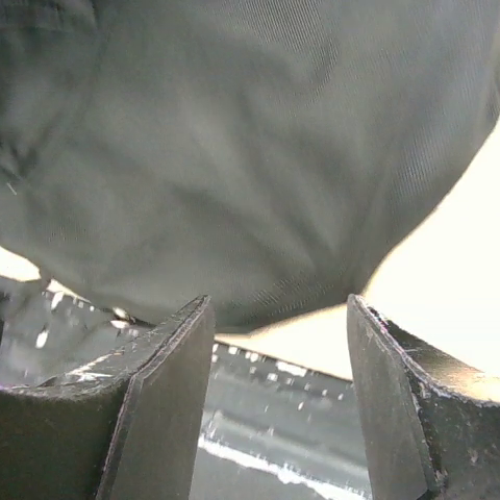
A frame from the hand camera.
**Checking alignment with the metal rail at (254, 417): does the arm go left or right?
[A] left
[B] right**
[A] left

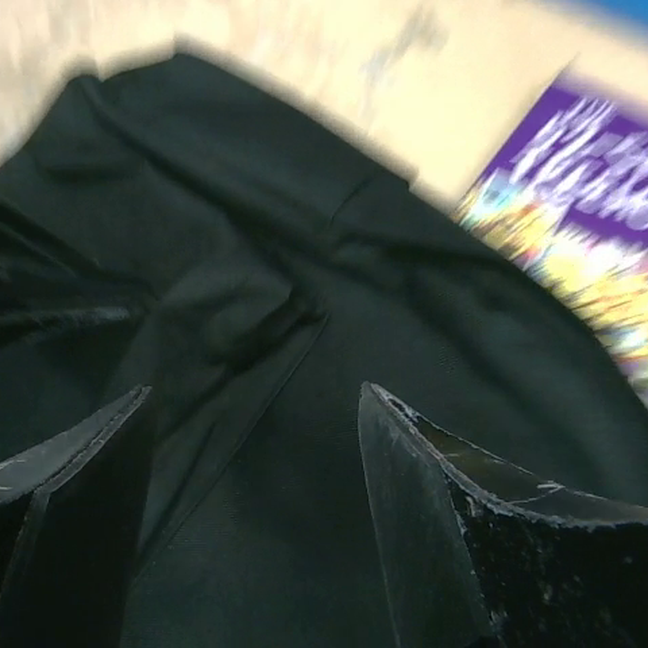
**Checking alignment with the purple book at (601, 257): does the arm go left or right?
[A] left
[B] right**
[B] right

